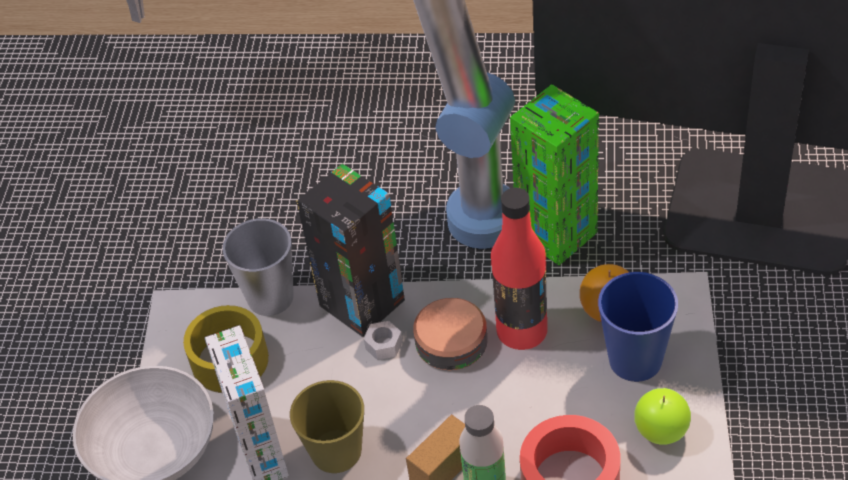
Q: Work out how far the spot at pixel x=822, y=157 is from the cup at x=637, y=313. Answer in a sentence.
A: The vector from the spot at pixel x=822, y=157 to the cup at x=637, y=313 has a length of 1.2ft.
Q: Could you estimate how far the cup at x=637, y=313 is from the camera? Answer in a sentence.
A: The z-distance from the camera to the cup at x=637, y=313 is 5.5ft.
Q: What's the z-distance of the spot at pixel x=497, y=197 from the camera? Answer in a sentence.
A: The estimated depth of the spot at pixel x=497, y=197 from the camera is 5.9ft.
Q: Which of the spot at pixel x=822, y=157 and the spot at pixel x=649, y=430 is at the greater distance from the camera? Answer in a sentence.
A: In this photo, of the spot at pixel x=822, y=157 and the spot at pixel x=649, y=430, the more distant one is the spot at pixel x=822, y=157.
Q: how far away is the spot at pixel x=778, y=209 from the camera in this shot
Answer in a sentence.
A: Relative to the camera, the spot at pixel x=778, y=209 sits at a depth of 5.8ft.
